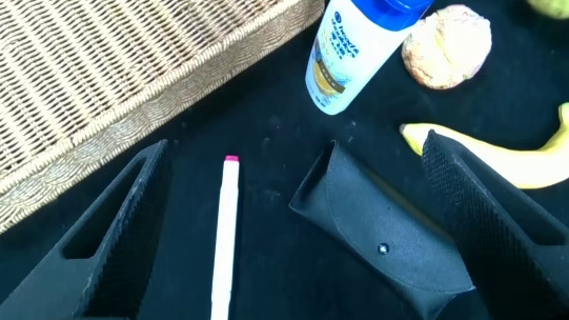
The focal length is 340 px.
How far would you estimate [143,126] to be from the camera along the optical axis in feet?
0.950

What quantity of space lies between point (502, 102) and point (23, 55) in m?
0.471

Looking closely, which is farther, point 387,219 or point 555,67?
point 555,67

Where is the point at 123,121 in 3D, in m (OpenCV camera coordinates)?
(-0.124, -0.030, 0.255)

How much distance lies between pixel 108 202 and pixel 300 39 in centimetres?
30.3

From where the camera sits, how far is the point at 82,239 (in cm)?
7.3

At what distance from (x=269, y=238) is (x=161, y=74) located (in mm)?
182

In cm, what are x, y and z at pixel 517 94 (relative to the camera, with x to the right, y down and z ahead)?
(24.4, -6.9, 36.4)

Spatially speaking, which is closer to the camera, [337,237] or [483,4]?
[337,237]

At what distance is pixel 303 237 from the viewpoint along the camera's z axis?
307 mm

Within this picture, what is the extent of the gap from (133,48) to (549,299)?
13.46 inches

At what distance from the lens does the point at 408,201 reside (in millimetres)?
324

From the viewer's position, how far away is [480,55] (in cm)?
31.5

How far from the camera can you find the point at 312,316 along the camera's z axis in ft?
0.964

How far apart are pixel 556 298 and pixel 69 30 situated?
38.4 centimetres

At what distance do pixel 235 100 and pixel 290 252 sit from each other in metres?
0.151

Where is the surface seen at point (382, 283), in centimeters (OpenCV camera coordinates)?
(8.7, 11.0, 30.7)

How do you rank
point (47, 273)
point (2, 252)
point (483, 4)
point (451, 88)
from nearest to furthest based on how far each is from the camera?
1. point (47, 273)
2. point (2, 252)
3. point (451, 88)
4. point (483, 4)

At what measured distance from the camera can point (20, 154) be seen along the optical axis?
28.3cm

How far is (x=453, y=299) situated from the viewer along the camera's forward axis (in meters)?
0.311

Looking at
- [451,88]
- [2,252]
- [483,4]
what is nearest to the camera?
[2,252]

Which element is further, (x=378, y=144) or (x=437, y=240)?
(x=378, y=144)

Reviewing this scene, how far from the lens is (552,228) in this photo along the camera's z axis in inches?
3.18
